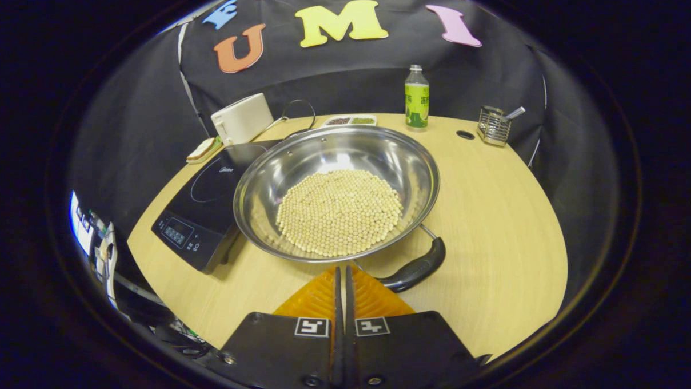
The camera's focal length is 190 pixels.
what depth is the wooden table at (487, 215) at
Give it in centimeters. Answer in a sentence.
Relative to the camera, the wooden table at (487, 215) sits at a depth of 21.9 cm.
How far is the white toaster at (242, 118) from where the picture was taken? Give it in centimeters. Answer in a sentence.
The range from the camera to the white toaster at (242, 118) is 48.2 cm.
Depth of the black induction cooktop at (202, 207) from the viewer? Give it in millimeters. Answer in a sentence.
Relative to the camera, the black induction cooktop at (202, 207) sits at a depth of 251 mm.
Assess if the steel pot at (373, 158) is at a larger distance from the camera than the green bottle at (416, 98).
no
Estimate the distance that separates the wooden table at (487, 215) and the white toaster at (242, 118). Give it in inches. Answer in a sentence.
Taking depth into account, the wooden table at (487, 215) and the white toaster at (242, 118) are 27.1 in apart.
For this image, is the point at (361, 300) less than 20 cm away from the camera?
yes
